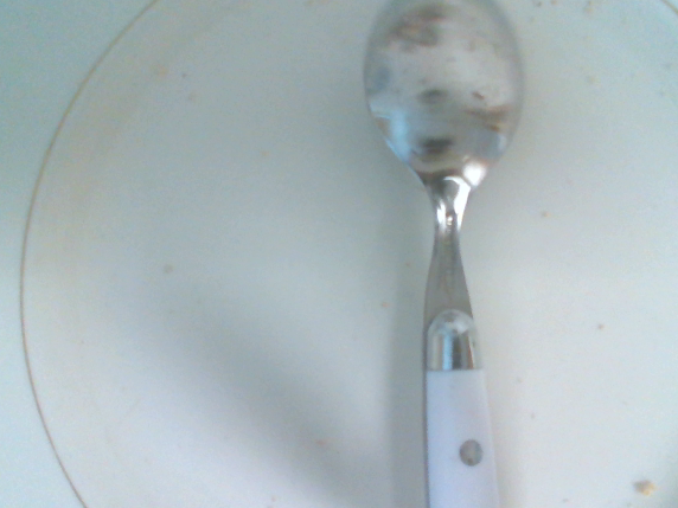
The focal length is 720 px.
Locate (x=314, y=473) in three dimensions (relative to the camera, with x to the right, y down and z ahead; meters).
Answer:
(-0.006, 0.054, 0.176)

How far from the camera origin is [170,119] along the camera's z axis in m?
0.180

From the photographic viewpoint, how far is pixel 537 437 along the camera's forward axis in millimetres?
175

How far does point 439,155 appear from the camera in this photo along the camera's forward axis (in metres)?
0.174

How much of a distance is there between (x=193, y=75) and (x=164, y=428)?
0.088 meters

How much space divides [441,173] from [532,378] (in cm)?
5.5

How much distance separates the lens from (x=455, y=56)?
170 mm

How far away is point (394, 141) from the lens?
174 mm

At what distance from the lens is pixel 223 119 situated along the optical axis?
0.590ft

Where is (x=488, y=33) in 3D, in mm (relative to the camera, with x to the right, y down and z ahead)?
(36, -53, 173)

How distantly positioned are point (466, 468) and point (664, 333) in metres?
0.059

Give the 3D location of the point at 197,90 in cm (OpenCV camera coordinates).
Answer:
(-3.5, -4.1, 18.0)

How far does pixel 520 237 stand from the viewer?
177 millimetres

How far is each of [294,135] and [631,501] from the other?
4.76 inches

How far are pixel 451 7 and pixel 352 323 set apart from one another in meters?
0.080

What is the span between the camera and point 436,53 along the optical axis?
0.170 meters

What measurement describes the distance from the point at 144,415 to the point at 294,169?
7.1 cm

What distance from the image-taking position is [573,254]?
176mm
